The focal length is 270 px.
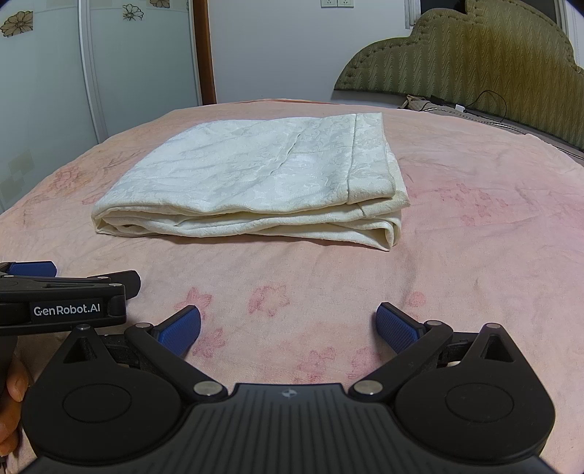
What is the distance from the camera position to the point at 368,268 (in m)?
0.177

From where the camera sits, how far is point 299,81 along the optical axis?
4.347 feet

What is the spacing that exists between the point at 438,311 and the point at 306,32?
1538 mm

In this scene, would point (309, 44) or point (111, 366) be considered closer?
point (111, 366)

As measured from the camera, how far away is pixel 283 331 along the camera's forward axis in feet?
0.467

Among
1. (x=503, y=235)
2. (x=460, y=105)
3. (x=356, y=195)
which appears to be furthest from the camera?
(x=460, y=105)

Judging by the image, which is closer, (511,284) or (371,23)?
(511,284)

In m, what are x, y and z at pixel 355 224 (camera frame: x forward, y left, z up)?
(0.189, -0.045, 0.014)

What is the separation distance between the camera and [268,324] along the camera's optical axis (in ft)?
0.481

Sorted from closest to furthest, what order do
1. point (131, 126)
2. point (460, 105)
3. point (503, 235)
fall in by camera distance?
point (503, 235), point (131, 126), point (460, 105)

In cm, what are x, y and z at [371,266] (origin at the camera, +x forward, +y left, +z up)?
(17.8, -5.4, -1.5)

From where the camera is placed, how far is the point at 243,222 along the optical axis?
194mm

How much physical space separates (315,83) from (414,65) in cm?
55.8

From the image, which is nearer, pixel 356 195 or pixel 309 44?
pixel 356 195

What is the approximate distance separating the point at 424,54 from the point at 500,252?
53.93 inches

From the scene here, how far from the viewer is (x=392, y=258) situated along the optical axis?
18.2 centimetres

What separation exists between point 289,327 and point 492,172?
1.289 feet

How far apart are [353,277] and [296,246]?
4.8cm

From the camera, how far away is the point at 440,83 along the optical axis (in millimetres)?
1075

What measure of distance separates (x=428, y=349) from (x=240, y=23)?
5.659ft

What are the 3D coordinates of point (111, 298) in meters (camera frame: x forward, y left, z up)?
(0.118, 0.095, -0.028)

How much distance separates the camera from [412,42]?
995 mm

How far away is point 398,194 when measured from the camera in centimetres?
17.6
